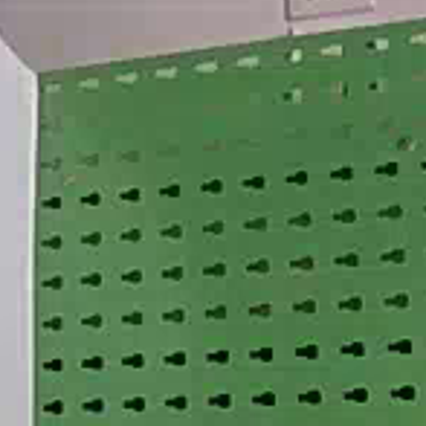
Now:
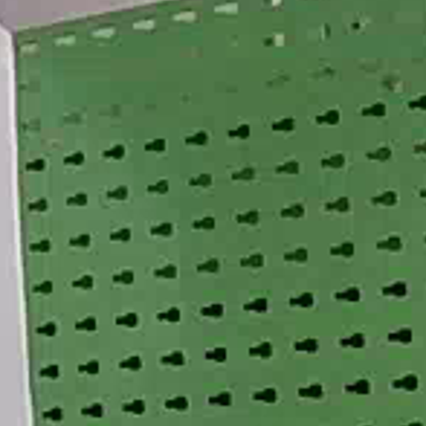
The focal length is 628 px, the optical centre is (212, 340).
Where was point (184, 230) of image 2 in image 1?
[194, 275]
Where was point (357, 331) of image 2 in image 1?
[361, 385]
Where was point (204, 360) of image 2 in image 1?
[206, 407]
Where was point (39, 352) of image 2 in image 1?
[44, 386]
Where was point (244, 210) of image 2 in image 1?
[255, 258]
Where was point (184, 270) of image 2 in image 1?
[192, 315]
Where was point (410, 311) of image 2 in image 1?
[413, 368]
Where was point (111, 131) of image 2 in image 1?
[129, 174]
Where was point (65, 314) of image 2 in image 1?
[72, 350]
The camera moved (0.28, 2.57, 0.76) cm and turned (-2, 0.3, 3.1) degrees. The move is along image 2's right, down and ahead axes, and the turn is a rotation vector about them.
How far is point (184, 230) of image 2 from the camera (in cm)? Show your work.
Same point in image 1: (194, 275)
Lens distortion: small
Corrected for the turn = (194, 275) rotated by (2, -0.3, -3.1) degrees = (187, 254)
Parallax in y = 254 - 230 = 24 px
Pixels from centre = 254 - 340 = -86 px
Depth = (focal length * move down - pixels from centre * move ahead) / parallax = (628 * 2.57 - (-86) * 0.76) / 24 = (1613.96 - (-65.36)) / 24 = 1679.32 / 24 = 70.0 cm
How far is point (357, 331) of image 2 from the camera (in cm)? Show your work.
Same point in image 1: (361, 385)
Lens distortion: small
Corrected for the turn = (361, 385) rotated by (2, -0.3, -3.1) degrees = (359, 355)
Parallax in y = 355 - 331 = 24 px
Pixels from centre = 355 - 340 = 15 px
Depth = (focal length * move down - pixels from centre * move ahead) / parallax = (628 * 2.57 - 15 * 0.76) / 24 = (1613.96 - 11.4) / 24 = 1602.56 / 24 = 66.8 cm
